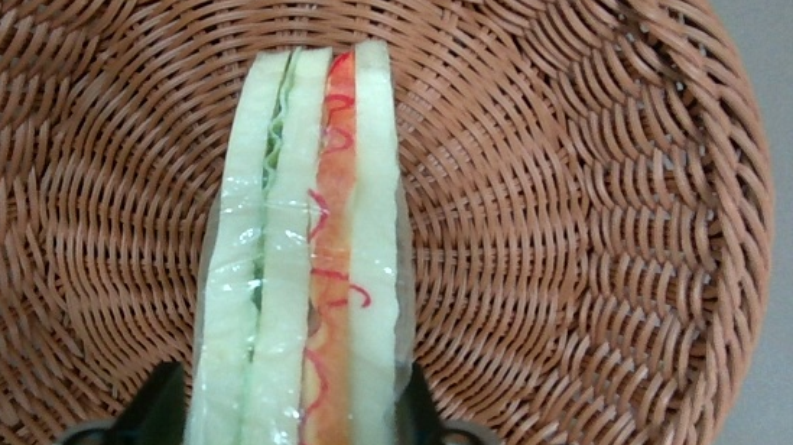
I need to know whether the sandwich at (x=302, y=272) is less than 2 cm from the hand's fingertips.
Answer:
no
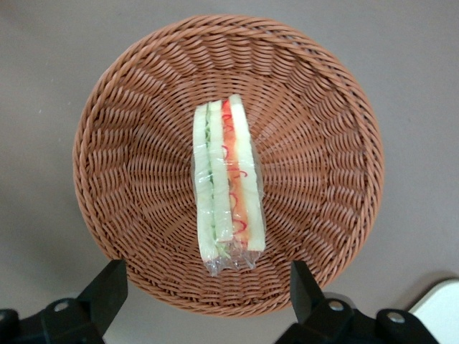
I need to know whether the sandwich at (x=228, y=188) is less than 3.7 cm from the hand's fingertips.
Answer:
no
